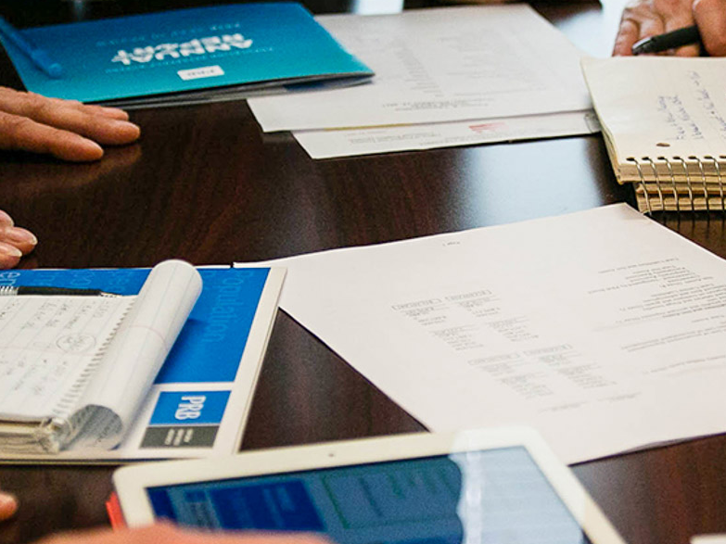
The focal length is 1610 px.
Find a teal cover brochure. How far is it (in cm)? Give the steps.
Pixel: (185, 56)
Opposite edges: (14, 63), (363, 63)
Apparent size = 363 − 14 = 349 px
Actual size ≈ 23.3 cm
Depth = focal length × actual size / apparent size = 1610 × 23.3 / 349 = 107.5 cm
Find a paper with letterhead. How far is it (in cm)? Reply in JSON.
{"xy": [559, 328], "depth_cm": 69.7}
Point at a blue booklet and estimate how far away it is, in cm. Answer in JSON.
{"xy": [189, 371], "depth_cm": 66.4}
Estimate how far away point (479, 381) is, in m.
0.66
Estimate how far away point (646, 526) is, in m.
0.57
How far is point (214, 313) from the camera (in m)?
0.71
